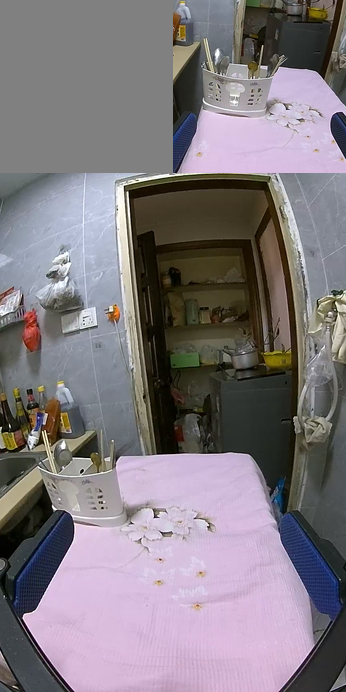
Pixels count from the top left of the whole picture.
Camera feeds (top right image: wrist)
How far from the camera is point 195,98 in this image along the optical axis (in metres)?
1.159

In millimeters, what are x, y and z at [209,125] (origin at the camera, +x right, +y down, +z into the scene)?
(-131, 106, 415)

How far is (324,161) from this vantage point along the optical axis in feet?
1.128

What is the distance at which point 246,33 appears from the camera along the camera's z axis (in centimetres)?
212.6

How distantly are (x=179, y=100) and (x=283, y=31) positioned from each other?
1008 mm

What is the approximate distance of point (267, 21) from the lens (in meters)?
1.710

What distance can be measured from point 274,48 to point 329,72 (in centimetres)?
56.4

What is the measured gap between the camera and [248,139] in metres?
0.394

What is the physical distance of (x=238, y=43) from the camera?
0.992 meters

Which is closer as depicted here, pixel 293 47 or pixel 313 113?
pixel 313 113

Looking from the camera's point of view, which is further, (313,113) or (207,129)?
(313,113)

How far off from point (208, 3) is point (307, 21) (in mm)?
895

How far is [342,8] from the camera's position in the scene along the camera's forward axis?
0.956 m

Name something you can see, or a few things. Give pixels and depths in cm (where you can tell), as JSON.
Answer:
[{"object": "pink-clothed table", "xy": [261, 161], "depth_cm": 34.0}, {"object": "gold spoon", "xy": [252, 66], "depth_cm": 45.2}, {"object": "white slotted utensil caddy", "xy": [237, 94], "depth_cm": 42.2}, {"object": "doorway", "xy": [293, 0]}]

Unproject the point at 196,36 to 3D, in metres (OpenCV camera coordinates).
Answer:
(-0.390, -0.297, 0.928)

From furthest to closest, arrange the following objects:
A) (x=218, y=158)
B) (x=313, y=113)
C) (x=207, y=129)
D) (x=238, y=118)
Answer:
(x=313, y=113), (x=238, y=118), (x=207, y=129), (x=218, y=158)

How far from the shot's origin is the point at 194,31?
0.909m

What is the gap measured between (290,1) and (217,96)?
77.39 inches
